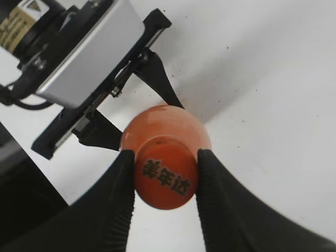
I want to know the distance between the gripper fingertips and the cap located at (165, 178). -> Distance is 1.0 cm.
